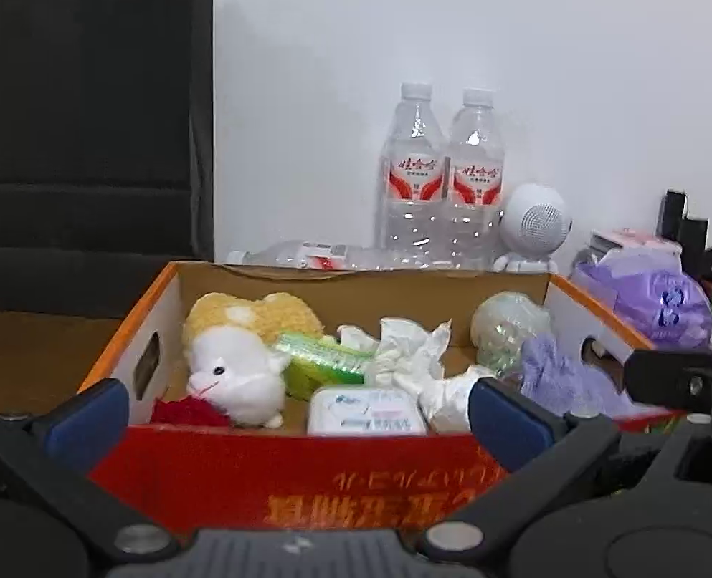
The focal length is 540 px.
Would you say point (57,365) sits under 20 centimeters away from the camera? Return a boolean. False
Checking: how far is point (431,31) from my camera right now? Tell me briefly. Point (431,31) sits 52.1 centimeters from the camera.
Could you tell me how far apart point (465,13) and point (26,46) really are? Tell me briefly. From point (465,13) to point (26,46) it is 44.9 centimeters.
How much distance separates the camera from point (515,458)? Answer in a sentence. From the viewpoint of this photo, point (515,458) is 11.7 centimeters away.
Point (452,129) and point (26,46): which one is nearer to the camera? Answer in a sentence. Comparing point (452,129) with point (26,46), the nearer to the camera is point (26,46).
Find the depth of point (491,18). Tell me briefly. The distance between the lens and point (491,18) is 52.1 centimeters.
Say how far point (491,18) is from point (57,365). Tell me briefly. The Euclidean distance from point (491,18) to point (57,365) measures 54.6 centimeters.
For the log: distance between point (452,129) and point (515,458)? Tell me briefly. Going straight from point (452,129) to point (515,458) covers 47.3 centimeters.
